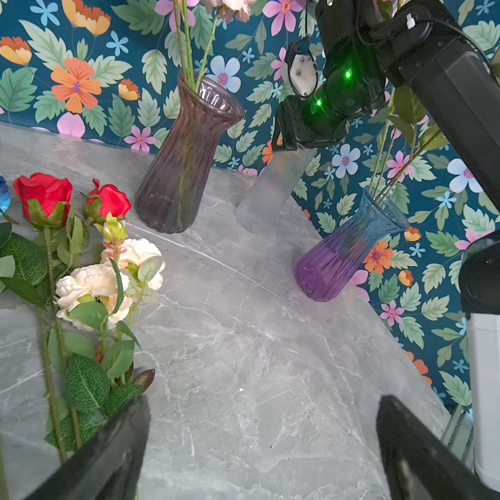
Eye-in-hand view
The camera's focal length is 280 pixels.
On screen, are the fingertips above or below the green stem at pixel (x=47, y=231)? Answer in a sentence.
In the frame, the fingertips are below the green stem at pixel (x=47, y=231).
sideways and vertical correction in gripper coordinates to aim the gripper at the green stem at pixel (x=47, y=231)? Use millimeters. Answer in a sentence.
To line the gripper up with the green stem at pixel (x=47, y=231) in its own frame, it should move 250 mm to the left and 37 mm down.
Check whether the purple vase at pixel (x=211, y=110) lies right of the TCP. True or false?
False.
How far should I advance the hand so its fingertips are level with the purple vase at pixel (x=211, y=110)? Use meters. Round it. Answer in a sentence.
Along where the gripper points, the separation between its tips and the purple vase at pixel (x=211, y=110) is 0.32 m.
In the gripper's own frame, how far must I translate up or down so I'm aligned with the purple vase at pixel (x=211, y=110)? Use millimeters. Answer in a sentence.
In gripper coordinates, the vertical correction needed to align with the purple vase at pixel (x=211, y=110) is 81 mm up.
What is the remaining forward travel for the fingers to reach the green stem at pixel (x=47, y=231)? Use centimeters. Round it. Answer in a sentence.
The fingertips would come level with the green stem at pixel (x=47, y=231) after a forward move of 24 cm.
